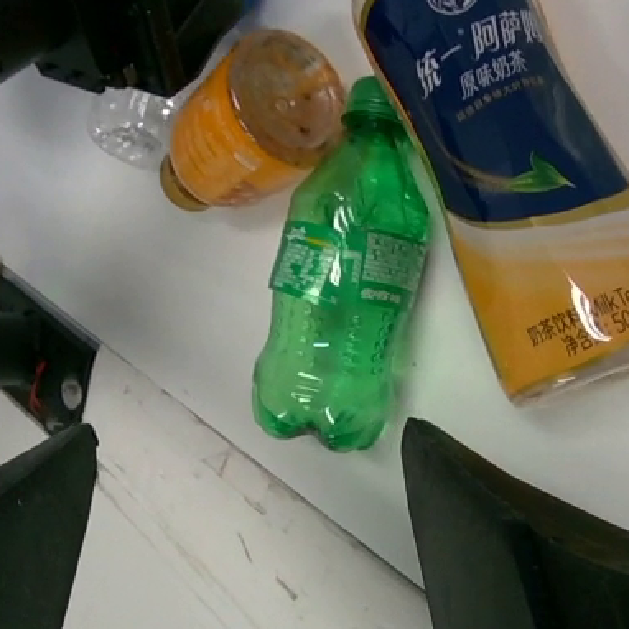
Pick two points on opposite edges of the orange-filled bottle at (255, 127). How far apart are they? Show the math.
Physical size ≈ 10.9 cm
Endpoints: (184, 208), (322, 53)
Apparent size = √((322 − 184)² + (208 − 53)²) = 208 px
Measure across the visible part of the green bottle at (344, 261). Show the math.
Physical size ≈ 5.9 cm
Endpoints: (279, 247), (419, 278)
Apparent size = √((419 − 279)² + (278 − 247)²) = 143 px
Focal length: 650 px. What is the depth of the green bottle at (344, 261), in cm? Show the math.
Depth = focal length × physical size / apparent size = 650 × 5.9 / 143 = 26.8 cm
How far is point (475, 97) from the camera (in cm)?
21.0
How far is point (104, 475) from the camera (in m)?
0.50
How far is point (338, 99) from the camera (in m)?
0.30
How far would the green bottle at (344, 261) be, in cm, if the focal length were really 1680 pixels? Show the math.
Depth = focal length × physical size / apparent size = 1680 × 5.9 / 143 = 69.3 cm
